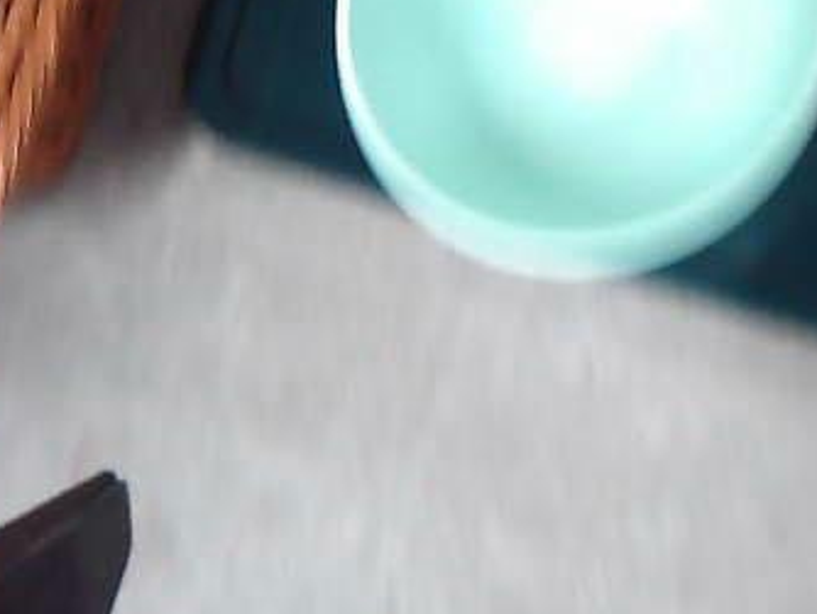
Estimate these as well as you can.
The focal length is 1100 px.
> what's the side-to-side gap from the fingers to the bowl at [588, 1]
right by 1.5 cm
> Gripper frame: the bowl's up/down offset from the tool axis?
up by 2.2 cm
> After a 10 cm push forward along its pointing axis, is the end effector still shy of the bowl?
yes
